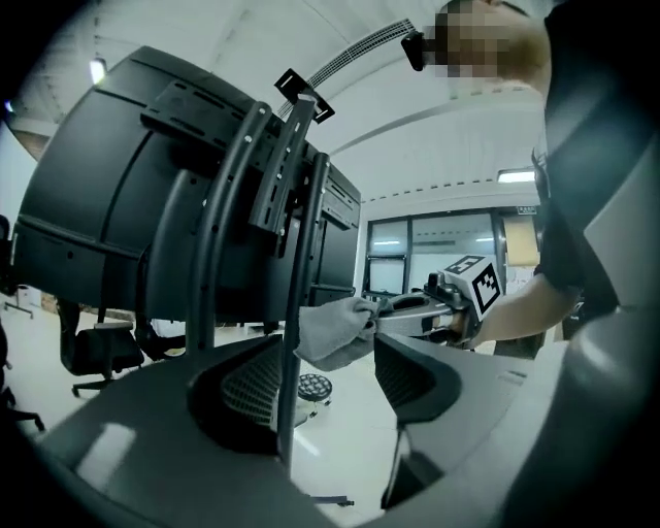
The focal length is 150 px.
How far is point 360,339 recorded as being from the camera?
0.585 feet

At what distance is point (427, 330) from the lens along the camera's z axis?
0.167 m

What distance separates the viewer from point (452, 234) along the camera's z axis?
256.5 centimetres

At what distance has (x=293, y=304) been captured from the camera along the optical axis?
35.2 cm

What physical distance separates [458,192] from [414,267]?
164.3 cm

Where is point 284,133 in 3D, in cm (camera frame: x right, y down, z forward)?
(-12.2, -34.9, 34.7)

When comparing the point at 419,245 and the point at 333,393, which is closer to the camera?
the point at 333,393

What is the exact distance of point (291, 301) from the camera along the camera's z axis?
35.5 cm

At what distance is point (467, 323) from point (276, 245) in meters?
0.426

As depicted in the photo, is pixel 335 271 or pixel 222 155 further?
pixel 335 271

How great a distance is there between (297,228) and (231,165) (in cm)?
26.5

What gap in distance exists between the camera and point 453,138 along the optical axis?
1303mm

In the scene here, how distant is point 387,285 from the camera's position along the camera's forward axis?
317.8 centimetres

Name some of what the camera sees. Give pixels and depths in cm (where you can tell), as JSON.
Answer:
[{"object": "thin pole", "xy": [296, 309]}, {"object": "cloth", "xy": [335, 328], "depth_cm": 16.7}]

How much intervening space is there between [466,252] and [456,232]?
43.7 cm

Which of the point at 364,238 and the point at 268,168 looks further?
the point at 364,238

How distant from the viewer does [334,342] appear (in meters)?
0.163

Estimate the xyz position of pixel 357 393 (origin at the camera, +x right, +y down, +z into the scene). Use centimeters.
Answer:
(29.9, 139.9, 134.4)
